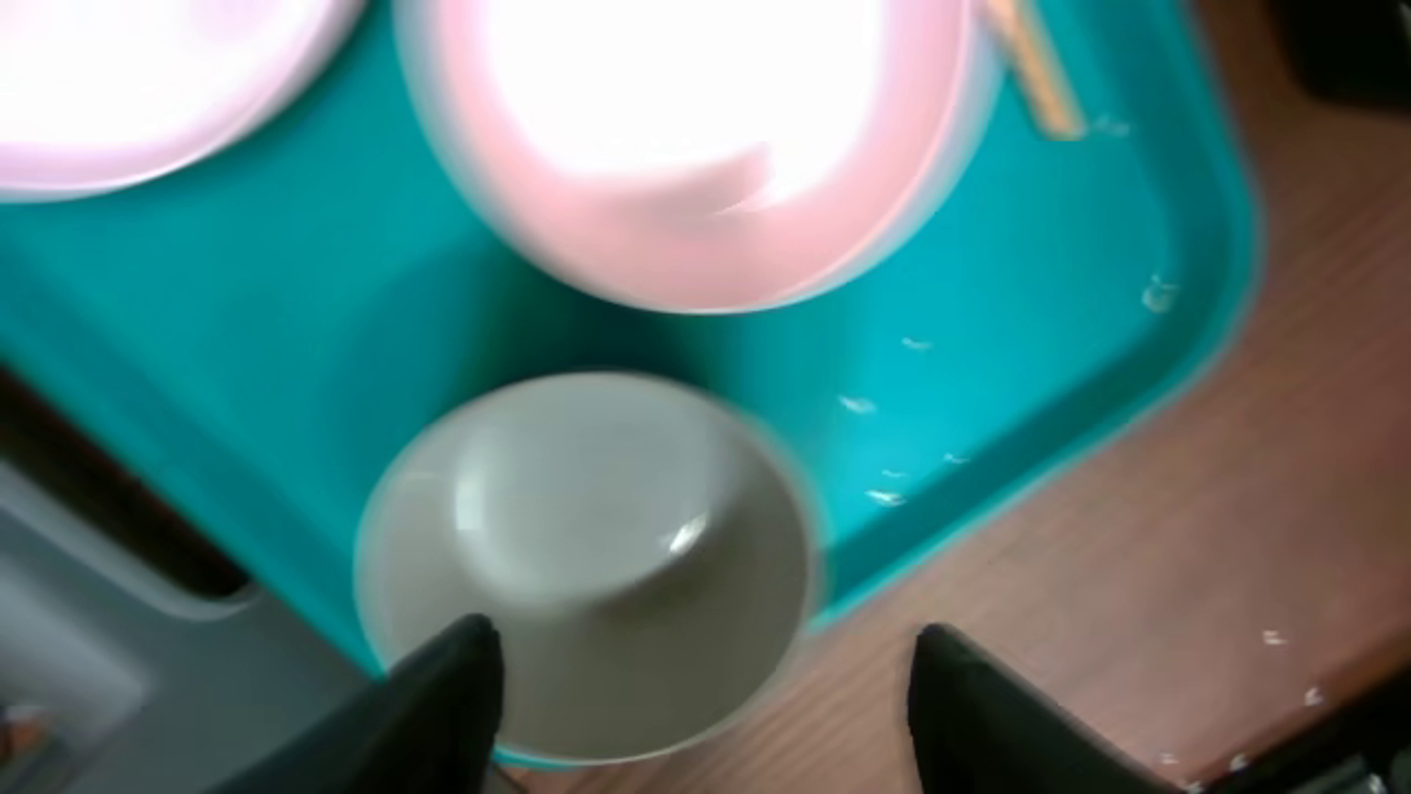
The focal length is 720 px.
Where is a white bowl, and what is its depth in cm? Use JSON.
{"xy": [585, 561], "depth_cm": 23.8}
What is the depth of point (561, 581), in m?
0.239
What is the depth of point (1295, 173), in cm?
22.1
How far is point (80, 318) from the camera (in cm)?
19.7
